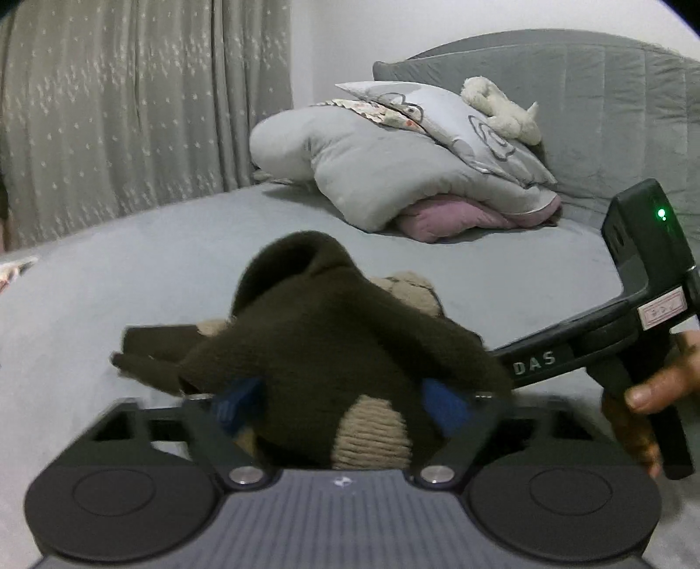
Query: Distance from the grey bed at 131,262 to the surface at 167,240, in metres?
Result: I'd say 0.137 metres.
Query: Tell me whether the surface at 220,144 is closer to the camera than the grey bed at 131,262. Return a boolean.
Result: False
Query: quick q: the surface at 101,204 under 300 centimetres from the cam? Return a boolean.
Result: True
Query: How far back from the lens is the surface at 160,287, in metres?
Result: Close to 0.478 metres.
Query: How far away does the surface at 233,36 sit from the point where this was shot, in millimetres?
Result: The surface at 233,36 sits about 1634 millimetres away.
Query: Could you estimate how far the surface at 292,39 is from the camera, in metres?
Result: I'd say 1.911 metres.
